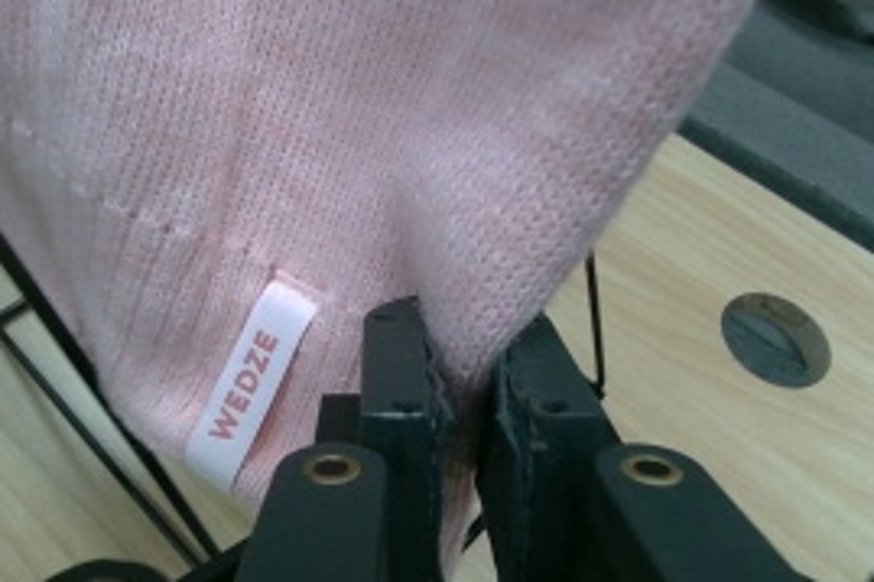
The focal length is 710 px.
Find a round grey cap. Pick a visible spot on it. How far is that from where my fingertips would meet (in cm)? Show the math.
Where the fingertips would meet: pixel (447, 352), depth ≈ 11.2 cm
Round grey cap: pixel (774, 333), depth ≈ 32.5 cm
Ahead = object depth - fingertip depth = 32.5 - 11.2 = 21.3 cm
Right of the fingertips ≈ 16.8 cm
Down from the fingertips ≈ 0.4 cm
Total distance = √(ahead² + right² + down²) = √(21.3² + 16.8² + 0.4²) = 27.1 cm
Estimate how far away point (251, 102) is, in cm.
13.3
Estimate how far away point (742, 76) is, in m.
1.364
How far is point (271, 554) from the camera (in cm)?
5.9
